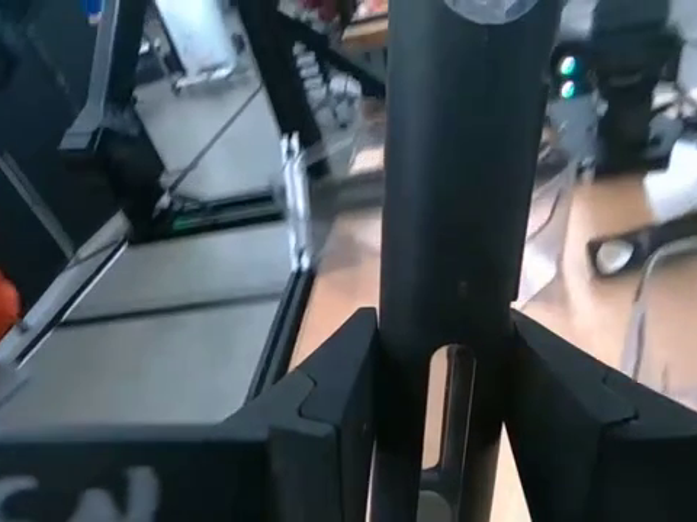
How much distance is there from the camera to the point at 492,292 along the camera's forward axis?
8.1 cm

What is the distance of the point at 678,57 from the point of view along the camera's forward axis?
43.5cm

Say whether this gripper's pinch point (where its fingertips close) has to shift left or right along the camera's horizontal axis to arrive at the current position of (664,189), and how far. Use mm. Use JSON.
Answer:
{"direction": "right", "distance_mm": 232}

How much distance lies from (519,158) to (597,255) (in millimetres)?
354

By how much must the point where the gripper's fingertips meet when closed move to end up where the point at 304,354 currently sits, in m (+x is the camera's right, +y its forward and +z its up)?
(-0.057, 0.308, -0.062)

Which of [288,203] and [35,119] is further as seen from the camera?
[35,119]

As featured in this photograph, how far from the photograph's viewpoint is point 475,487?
9.4cm

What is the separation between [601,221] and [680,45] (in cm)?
18.2

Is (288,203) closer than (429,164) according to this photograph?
No

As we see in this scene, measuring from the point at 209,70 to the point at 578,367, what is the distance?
505.0 centimetres

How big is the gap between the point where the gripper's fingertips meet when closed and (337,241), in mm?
451

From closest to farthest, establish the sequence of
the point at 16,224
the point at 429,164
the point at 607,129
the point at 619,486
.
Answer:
the point at 619,486
the point at 429,164
the point at 607,129
the point at 16,224

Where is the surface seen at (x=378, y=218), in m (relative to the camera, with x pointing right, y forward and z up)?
(0.037, 0.574, 0.052)

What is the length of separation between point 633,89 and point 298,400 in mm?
539

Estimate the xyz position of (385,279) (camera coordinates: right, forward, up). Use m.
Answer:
(0.007, 0.087, -0.003)

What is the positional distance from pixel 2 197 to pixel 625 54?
3.008m

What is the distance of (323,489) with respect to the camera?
5.6 cm

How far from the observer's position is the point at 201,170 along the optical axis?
2.885m

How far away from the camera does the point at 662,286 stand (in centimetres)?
35.7

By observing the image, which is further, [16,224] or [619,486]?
[16,224]

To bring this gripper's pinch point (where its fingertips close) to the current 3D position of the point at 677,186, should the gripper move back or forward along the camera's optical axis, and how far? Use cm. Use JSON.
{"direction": "forward", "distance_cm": 24.3}

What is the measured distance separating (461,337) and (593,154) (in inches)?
20.51

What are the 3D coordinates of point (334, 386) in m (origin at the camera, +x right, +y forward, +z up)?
(-0.002, 0.070, -0.019)

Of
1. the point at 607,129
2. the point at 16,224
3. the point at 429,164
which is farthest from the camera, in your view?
the point at 16,224

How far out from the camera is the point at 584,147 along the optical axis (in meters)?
0.523

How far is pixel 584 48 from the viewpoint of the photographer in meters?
0.446

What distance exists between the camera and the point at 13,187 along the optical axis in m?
2.672
